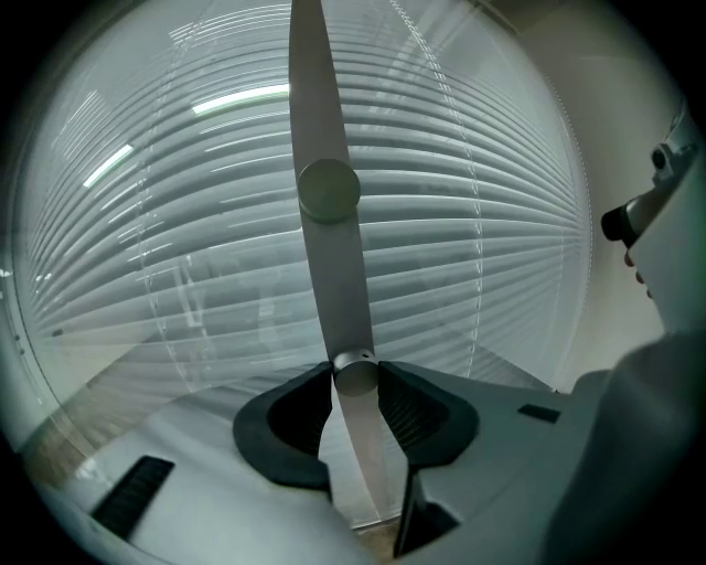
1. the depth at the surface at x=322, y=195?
7.0 centimeters
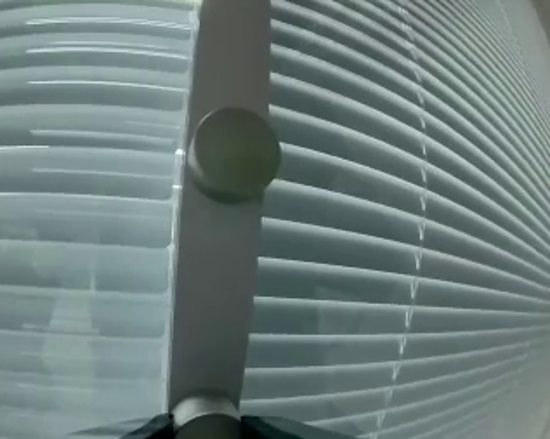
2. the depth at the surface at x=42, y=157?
9.9 centimeters
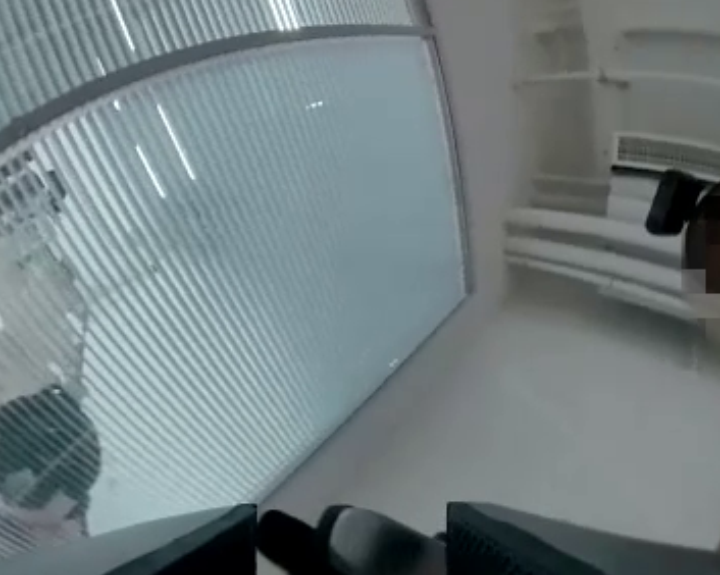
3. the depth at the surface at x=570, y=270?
140.4 centimeters
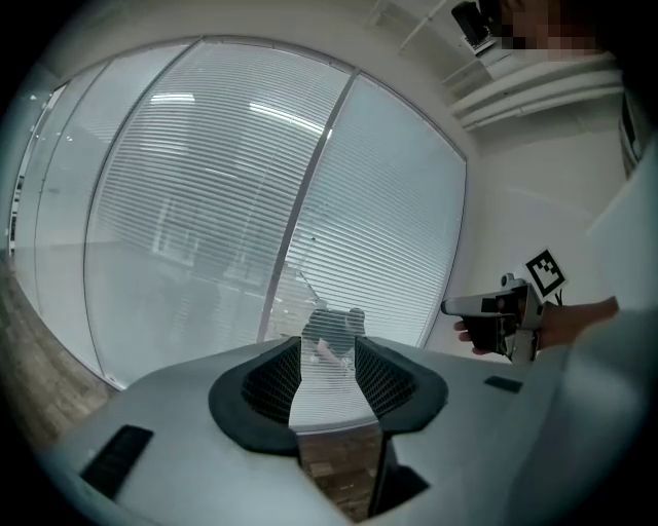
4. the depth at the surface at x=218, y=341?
57.4 centimeters
